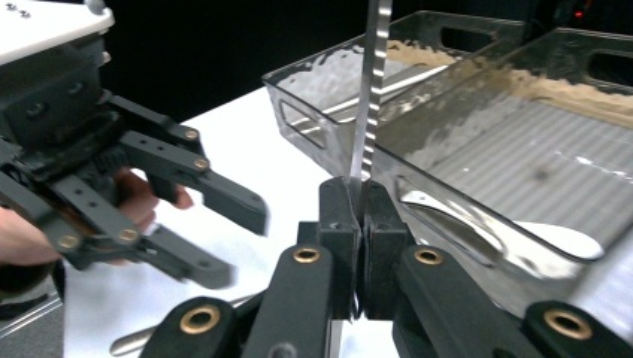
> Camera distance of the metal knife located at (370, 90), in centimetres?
8 cm
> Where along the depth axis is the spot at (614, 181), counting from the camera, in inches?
10 in
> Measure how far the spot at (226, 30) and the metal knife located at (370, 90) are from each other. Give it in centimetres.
65 cm
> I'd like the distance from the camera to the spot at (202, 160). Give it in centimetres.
17 cm
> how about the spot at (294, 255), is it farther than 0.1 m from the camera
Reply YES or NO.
NO
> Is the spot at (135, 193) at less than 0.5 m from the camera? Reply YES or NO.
YES
